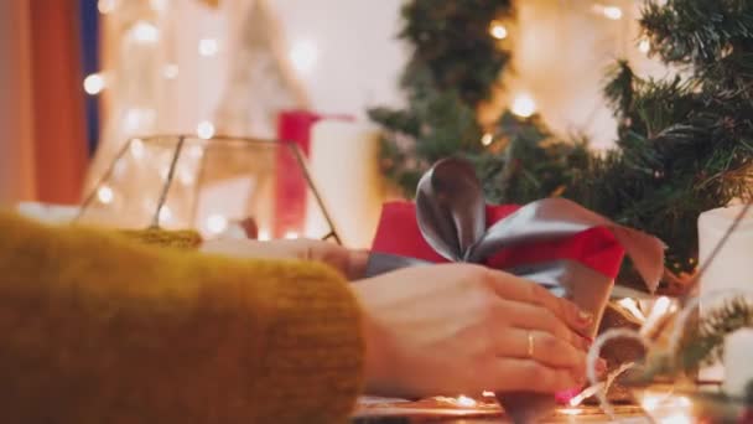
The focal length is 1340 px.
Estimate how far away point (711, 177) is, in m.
1.067
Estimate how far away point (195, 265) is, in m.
0.735
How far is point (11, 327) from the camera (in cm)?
68.2
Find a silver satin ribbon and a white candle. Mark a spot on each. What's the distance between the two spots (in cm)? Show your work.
Silver satin ribbon: at (525, 225), depth ≈ 89.9 cm
White candle: at (725, 262), depth ≈ 94.9 cm
Offset in the image plane ≈ 15.0 cm
Depth offset = 94.9 − 89.9 = 5.0 cm
Distance = √(offset in the image plane² + depth offset²) = √(15.0² + 5.0²) = 15.8 cm
